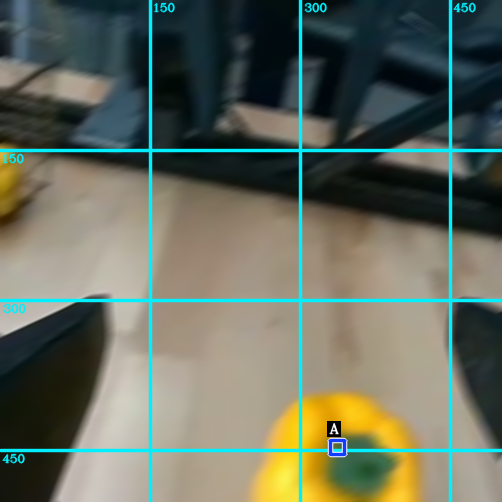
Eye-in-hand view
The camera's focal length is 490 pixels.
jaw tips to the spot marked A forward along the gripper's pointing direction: 76 millimetres
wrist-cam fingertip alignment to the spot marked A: right by 35 millimetres; down by 108 millimetres
